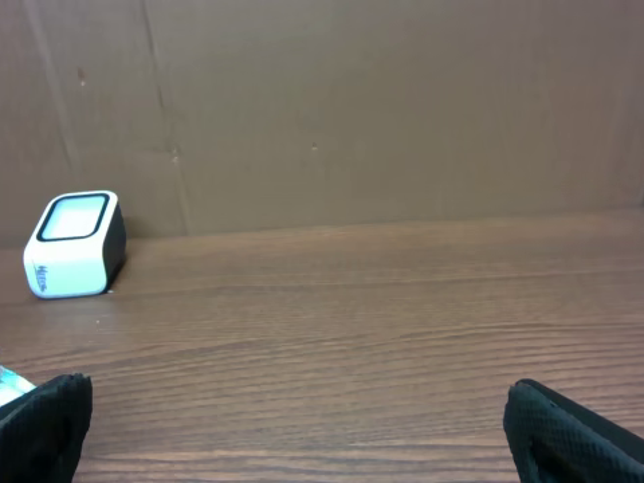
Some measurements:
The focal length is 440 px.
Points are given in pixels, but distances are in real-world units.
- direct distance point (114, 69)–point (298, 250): 32.8 centimetres
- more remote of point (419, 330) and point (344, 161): point (344, 161)
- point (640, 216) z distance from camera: 61.8 centimetres
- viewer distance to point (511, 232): 59.2 centimetres
